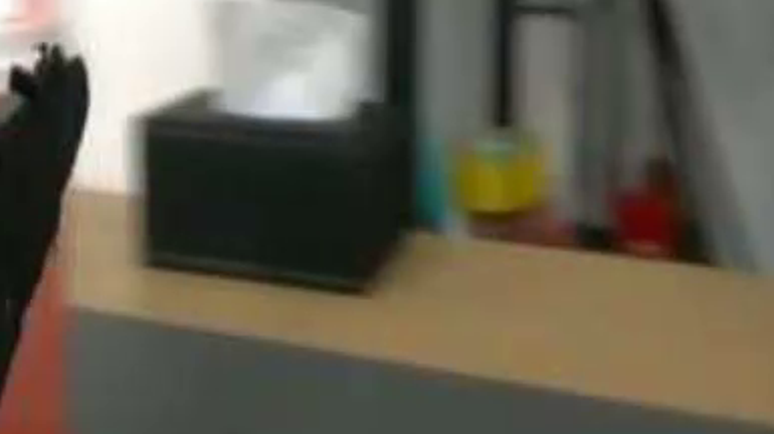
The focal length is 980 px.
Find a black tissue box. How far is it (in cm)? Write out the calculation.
Pixel: (292, 203)
Opposite edges: (143, 182), (404, 201)
Size in pixels = sqrt((404 - 143)^2 + (201 - 182)^2) = 262 px
True size: about 21.9 cm
Distance from the camera = focal length * true size / size in pixels = 980 * 21.9 / 262 = 81.9 cm
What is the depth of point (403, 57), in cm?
104.2
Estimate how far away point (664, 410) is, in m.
0.638
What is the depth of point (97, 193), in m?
0.995
